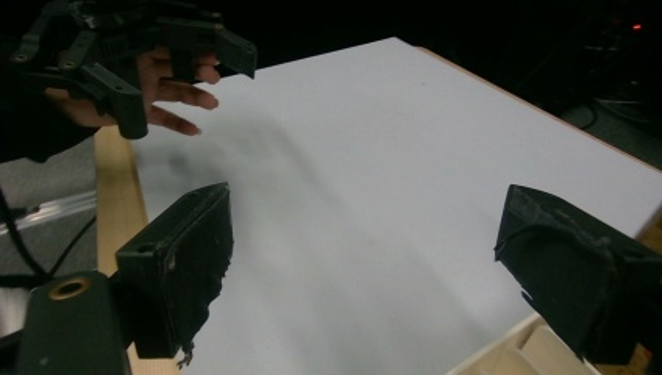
camera-to-surface at (580, 105) distance: 162.6cm.
camera-to-surface at (339, 189) distance: 35.8cm.
camera-to-surface at (636, 177) distance: 36.2cm.
